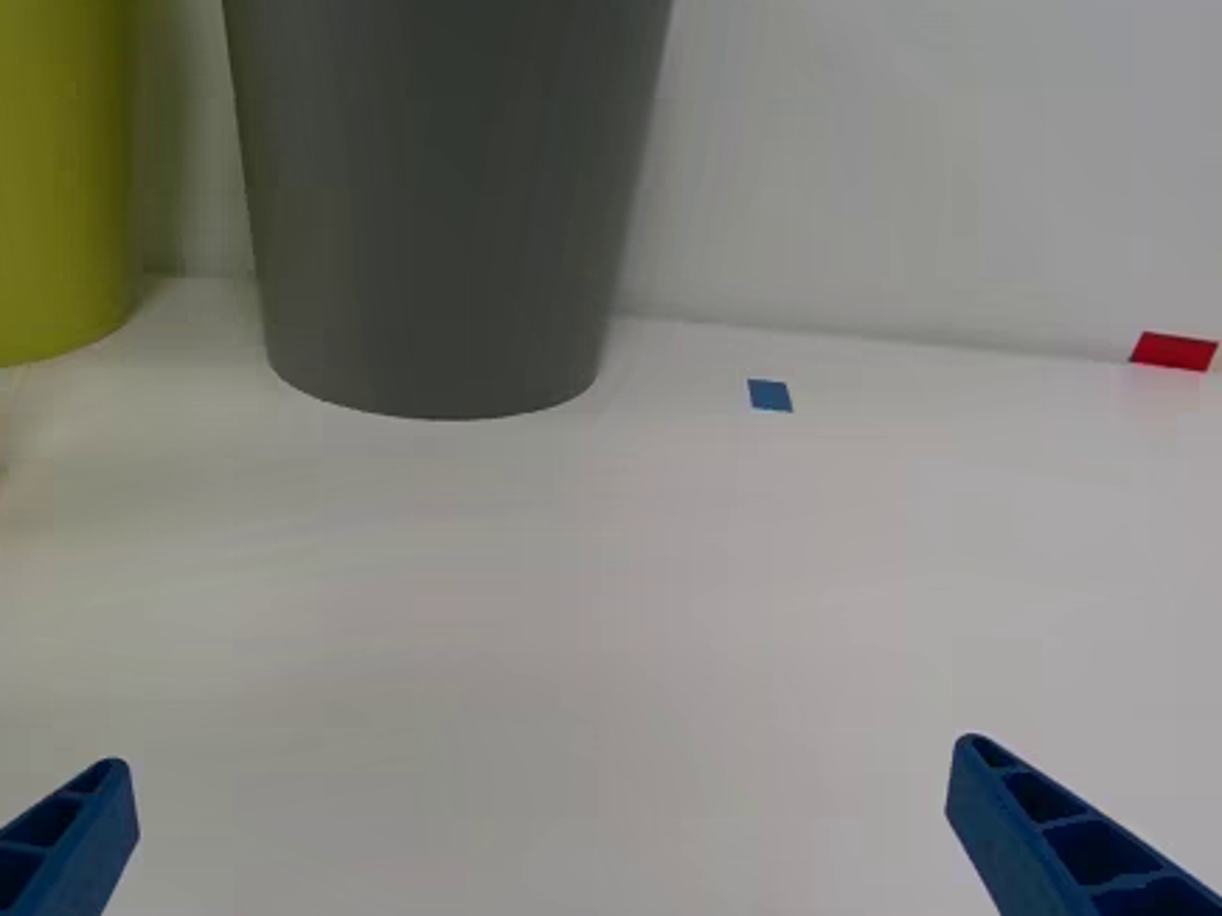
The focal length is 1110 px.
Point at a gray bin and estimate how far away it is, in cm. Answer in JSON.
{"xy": [442, 68], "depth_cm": 39.9}
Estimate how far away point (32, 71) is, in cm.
43.7
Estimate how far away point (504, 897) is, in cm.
23.9
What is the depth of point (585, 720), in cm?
29.7
